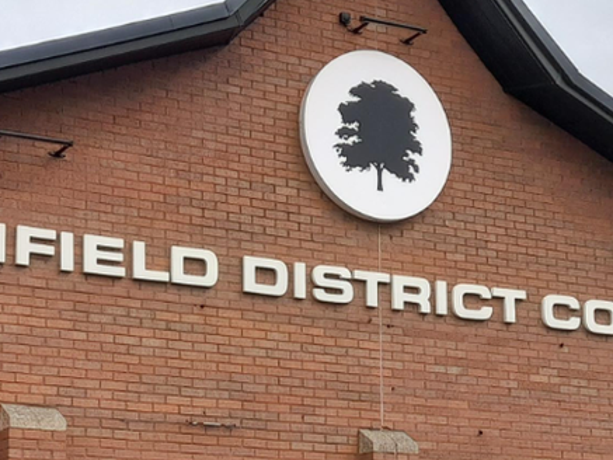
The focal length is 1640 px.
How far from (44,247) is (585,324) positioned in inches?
234

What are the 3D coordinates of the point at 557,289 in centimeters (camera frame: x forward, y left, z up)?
(1702, -258, -62)

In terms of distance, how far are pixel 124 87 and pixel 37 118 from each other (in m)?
0.94

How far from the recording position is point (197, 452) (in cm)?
1451

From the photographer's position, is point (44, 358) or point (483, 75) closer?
point (44, 358)

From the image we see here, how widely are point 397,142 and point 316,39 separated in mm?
1297

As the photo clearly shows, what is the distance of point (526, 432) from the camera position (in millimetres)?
16371

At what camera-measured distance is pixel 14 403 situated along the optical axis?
13.8m

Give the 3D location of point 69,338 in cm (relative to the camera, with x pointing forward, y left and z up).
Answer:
(1418, 206, -95)

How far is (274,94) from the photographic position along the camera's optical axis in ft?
52.1

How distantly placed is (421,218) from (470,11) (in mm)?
2263

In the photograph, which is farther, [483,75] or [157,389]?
[483,75]

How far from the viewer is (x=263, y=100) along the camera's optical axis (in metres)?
15.8

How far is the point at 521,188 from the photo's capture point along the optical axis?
17071mm

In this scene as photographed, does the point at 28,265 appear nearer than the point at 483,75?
Yes

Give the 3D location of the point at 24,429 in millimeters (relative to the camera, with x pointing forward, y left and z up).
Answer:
(13442, 2333, -1655)

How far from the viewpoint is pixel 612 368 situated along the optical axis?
17091 mm

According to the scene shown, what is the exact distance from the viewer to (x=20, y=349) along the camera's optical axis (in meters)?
13.9

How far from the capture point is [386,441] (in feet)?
50.2

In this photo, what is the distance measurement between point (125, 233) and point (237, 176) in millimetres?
1343

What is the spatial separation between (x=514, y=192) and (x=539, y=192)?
0.33 metres
